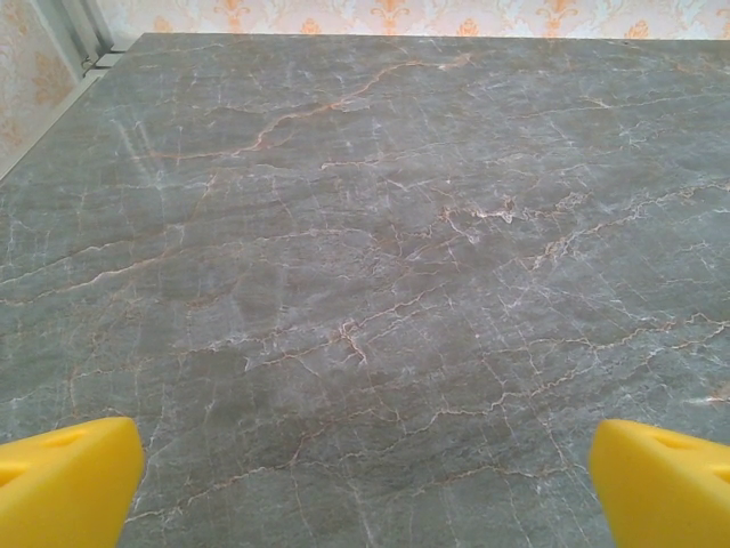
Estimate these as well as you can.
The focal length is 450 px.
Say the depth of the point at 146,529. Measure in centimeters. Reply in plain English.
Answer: The camera is 15.1 centimeters from the point at 146,529.
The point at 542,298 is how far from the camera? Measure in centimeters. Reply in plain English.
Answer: The depth is 20.4 centimeters.
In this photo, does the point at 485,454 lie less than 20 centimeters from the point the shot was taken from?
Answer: yes
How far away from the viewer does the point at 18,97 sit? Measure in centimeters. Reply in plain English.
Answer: I'd estimate 37.6 centimeters.
